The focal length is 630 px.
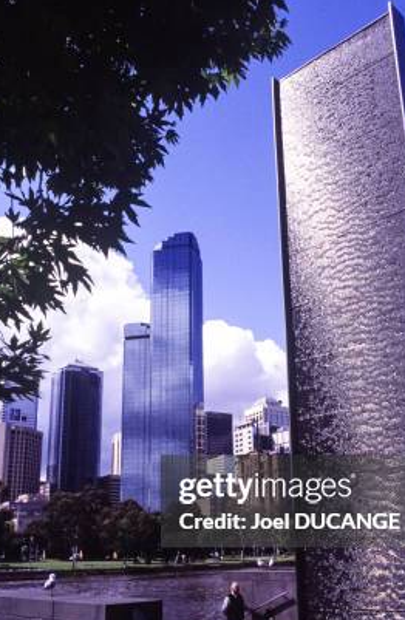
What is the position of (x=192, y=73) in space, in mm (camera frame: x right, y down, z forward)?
(-65, -1665, 4533)

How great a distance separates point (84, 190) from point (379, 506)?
7319 millimetres

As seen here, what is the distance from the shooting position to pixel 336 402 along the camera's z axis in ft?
34.9

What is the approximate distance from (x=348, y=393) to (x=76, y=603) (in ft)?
17.6

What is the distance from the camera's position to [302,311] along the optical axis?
11573 mm

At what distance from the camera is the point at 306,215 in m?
12.0

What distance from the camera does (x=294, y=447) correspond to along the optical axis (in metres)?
11.1

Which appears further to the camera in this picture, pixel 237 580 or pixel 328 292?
pixel 237 580

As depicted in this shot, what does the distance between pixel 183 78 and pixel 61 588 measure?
57.4 metres

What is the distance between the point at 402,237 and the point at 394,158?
146cm

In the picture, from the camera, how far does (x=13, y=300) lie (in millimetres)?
4371

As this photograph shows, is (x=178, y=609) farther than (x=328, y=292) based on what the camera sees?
Yes

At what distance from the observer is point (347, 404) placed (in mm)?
10480

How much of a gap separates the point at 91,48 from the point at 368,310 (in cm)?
734

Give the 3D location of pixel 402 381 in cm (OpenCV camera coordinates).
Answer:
(321, 114, 982)

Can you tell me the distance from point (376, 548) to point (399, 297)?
13.2 ft

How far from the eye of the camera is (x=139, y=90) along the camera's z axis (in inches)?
190

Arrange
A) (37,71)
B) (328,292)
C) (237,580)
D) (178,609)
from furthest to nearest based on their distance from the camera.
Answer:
(178,609)
(237,580)
(328,292)
(37,71)

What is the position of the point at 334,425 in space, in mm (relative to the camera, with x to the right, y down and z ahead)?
(2268, 1989, 10542)

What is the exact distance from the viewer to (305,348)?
37.3ft

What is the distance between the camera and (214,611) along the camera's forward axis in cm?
3680

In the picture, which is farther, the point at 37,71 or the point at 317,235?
the point at 317,235

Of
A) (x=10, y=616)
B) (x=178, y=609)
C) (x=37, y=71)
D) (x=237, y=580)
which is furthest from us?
(x=178, y=609)
